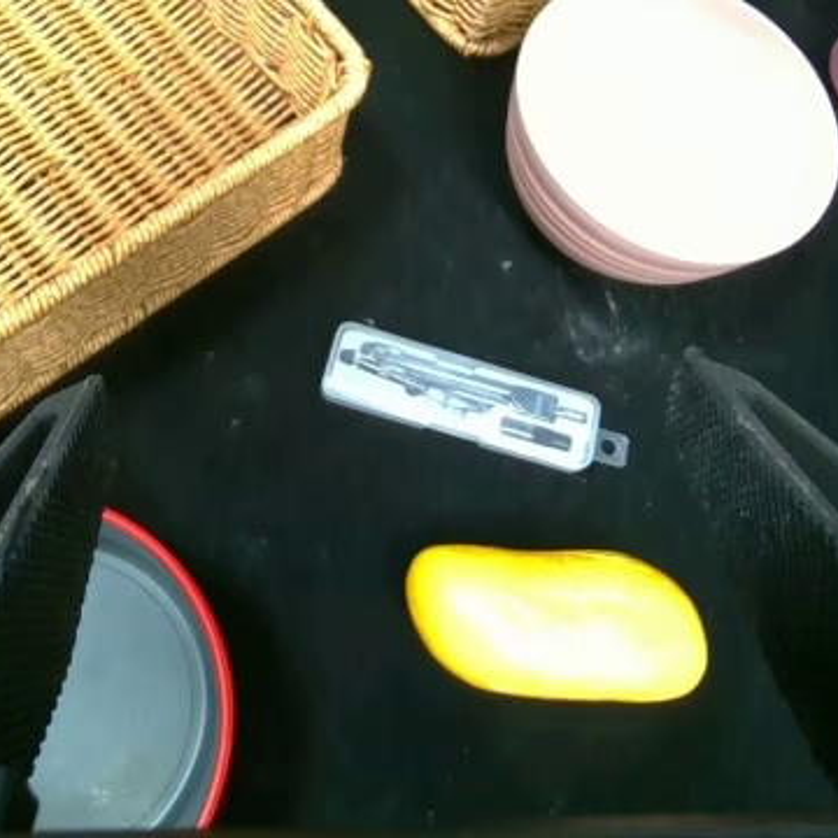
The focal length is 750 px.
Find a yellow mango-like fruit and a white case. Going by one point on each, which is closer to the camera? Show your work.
Yellow mango-like fruit: at (564, 625), depth ≈ 28.0 cm
White case: at (399, 380), depth ≈ 33.6 cm
Compare the depths: 28.0 < 33.6
Closer: yellow mango-like fruit
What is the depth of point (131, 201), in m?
0.345
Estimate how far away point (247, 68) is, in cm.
37.4
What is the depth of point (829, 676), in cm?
8.4
